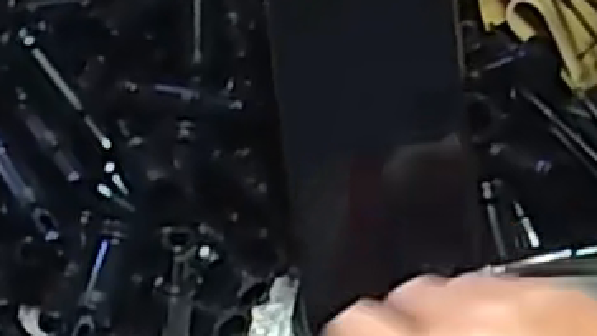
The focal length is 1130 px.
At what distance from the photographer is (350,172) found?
0.479 m

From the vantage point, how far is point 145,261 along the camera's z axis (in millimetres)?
499

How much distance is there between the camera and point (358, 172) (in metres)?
0.483

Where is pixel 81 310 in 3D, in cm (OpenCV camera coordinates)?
(-9.0, 5.9, 47.4)

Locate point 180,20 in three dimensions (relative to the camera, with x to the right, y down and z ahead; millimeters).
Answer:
(-58, -73, 562)

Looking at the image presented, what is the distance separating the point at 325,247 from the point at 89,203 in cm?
11.2

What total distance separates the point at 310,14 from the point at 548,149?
0.158m

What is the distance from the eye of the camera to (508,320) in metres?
0.334

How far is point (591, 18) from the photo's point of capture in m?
0.582

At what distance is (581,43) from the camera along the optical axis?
0.582m

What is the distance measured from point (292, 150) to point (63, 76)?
0.134m

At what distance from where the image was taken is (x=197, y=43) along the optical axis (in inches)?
21.84

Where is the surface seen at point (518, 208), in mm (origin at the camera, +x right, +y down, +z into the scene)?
(107, 20, 543)

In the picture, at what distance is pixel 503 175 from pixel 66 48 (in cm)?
22.1

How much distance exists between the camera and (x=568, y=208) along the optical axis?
0.545m

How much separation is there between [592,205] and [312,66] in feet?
0.545

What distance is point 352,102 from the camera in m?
0.473

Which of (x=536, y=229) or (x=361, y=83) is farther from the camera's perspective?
(x=536, y=229)

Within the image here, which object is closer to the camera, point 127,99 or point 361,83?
point 361,83

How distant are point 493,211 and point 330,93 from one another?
11.3 centimetres
